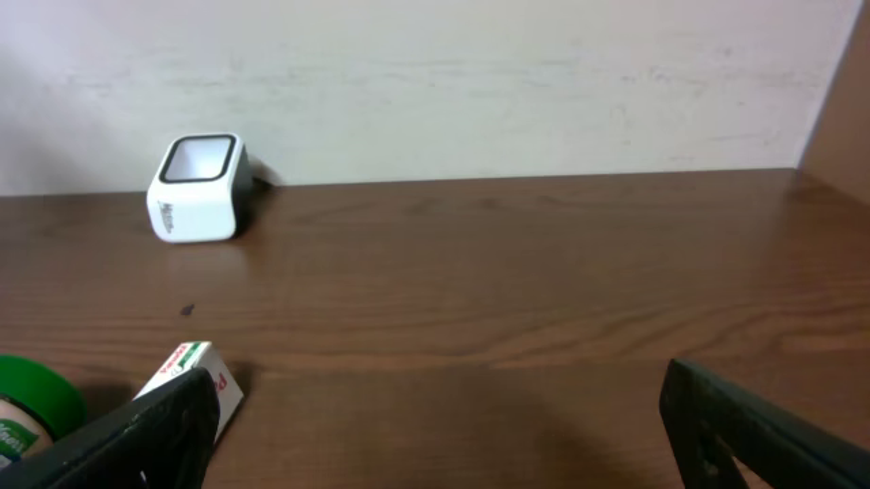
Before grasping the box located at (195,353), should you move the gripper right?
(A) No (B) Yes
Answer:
A
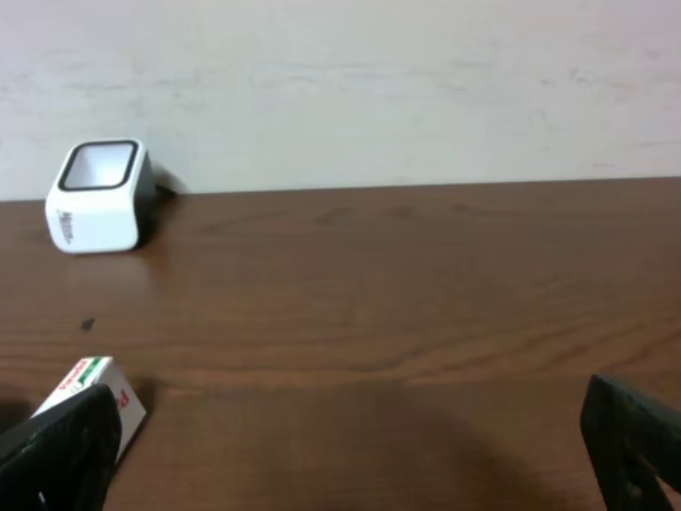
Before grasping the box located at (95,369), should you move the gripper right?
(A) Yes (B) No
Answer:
B
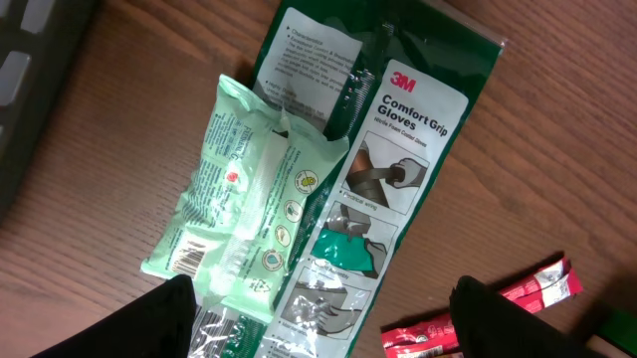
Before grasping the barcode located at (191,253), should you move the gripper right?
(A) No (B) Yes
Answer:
A
